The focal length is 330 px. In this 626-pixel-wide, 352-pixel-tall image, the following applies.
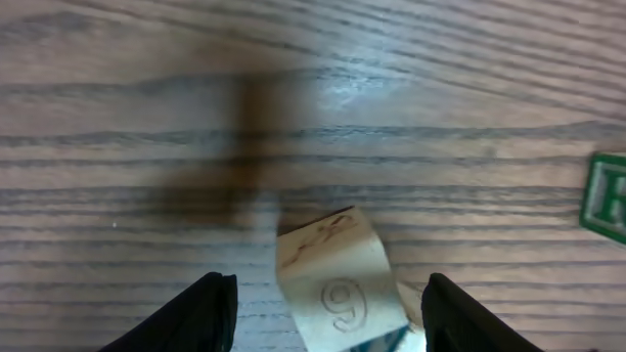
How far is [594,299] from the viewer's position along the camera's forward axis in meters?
0.136

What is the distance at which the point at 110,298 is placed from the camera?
11.7 cm

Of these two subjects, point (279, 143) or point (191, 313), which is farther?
point (279, 143)

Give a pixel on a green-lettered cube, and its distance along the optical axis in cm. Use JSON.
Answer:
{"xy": [614, 199], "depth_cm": 11.3}

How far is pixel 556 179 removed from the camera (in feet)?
0.405

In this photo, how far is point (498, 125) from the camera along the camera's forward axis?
11.7 centimetres

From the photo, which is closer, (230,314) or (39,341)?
(230,314)

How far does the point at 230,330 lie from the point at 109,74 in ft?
0.278

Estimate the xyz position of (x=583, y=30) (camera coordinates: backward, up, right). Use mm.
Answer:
(-113, 51, 94)

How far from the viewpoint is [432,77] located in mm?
111

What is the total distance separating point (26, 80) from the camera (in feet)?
0.330

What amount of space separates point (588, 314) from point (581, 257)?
28mm

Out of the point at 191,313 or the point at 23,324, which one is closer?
the point at 191,313

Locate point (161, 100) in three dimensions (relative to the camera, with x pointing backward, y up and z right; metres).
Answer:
(-0.105, 0.024, -0.048)

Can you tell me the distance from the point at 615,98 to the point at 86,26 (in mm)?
180

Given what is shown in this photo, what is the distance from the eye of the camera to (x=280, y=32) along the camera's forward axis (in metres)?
0.104

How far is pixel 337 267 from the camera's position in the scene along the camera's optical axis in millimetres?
90

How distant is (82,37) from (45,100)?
0.023m
